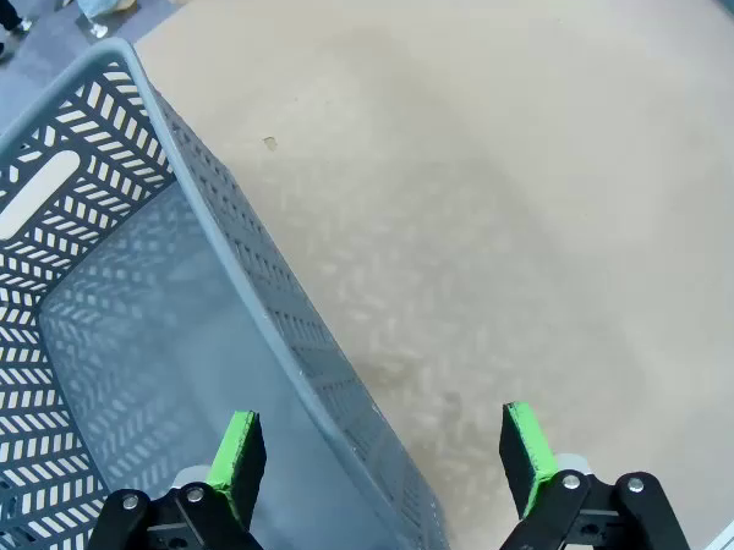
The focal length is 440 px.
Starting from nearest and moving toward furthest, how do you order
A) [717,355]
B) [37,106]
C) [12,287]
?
[37,106] → [717,355] → [12,287]

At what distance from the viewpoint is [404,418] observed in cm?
24.2

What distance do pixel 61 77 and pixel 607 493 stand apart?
0.269 m

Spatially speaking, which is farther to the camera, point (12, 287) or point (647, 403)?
point (12, 287)

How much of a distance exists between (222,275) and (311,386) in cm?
16.1

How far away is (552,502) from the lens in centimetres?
8.3

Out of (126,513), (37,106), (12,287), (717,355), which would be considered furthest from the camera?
(12,287)

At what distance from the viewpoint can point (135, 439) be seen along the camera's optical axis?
259mm

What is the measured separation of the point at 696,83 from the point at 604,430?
0.863ft

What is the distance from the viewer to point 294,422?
9.71 inches

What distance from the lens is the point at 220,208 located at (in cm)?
17.0

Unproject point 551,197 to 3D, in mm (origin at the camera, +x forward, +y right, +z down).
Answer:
(250, 112, -47)

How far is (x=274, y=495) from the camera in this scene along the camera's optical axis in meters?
0.241

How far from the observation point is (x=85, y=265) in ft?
0.936

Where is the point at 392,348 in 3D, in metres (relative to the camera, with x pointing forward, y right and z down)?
(0.250, 0.014, 0.042)

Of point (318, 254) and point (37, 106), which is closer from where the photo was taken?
point (37, 106)

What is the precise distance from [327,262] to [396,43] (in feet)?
0.536

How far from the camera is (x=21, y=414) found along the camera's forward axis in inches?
8.75

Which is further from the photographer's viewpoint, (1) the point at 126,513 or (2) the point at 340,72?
(2) the point at 340,72

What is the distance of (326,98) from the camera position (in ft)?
0.928

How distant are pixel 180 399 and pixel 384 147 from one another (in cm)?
20.6

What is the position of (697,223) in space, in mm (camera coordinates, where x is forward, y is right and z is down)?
(233, 218, -34)

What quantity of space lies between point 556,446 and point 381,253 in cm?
15.4
